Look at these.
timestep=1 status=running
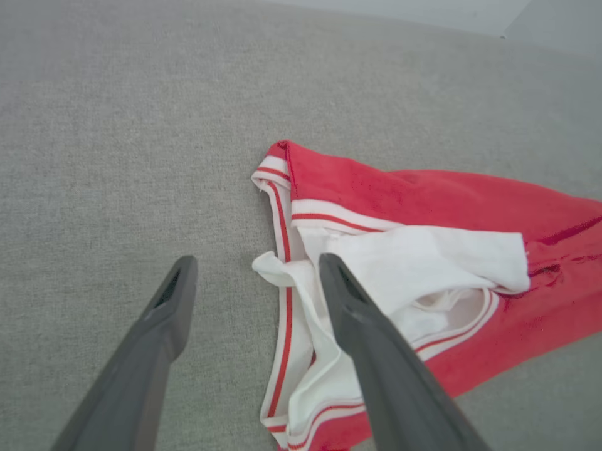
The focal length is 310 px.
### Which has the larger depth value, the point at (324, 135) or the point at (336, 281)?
the point at (324, 135)

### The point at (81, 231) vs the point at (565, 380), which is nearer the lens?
the point at (81, 231)

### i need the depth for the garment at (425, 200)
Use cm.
about 23.6 cm

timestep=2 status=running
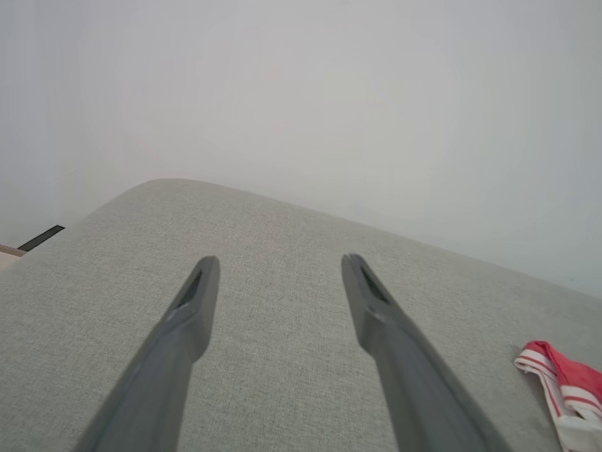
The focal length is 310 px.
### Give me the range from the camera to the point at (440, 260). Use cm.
about 38.2 cm

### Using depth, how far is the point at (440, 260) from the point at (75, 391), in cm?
about 37.2 cm

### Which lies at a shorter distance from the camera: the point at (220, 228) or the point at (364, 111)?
the point at (220, 228)

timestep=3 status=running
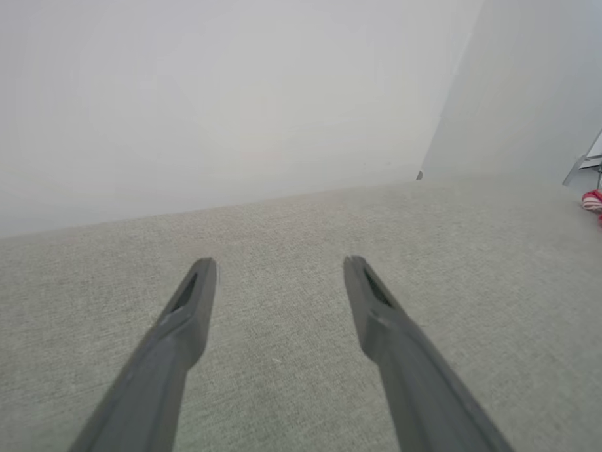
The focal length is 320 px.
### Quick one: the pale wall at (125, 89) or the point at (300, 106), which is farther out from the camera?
the point at (300, 106)

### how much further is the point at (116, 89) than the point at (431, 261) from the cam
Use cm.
about 10.4 cm

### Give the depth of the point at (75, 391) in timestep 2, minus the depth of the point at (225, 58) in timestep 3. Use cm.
-21.0 cm

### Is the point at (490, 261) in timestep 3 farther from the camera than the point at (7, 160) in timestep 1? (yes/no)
yes

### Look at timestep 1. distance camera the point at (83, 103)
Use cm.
about 20.5 cm

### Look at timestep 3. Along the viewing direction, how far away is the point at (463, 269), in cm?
about 23.5 cm

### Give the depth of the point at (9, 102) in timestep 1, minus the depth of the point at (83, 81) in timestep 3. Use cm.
-12.9 cm

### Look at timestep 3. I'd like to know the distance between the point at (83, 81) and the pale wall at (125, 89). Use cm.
about 4.2 cm

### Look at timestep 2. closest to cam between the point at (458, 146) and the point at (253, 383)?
the point at (253, 383)

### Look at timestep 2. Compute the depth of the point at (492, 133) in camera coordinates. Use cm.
about 47.5 cm

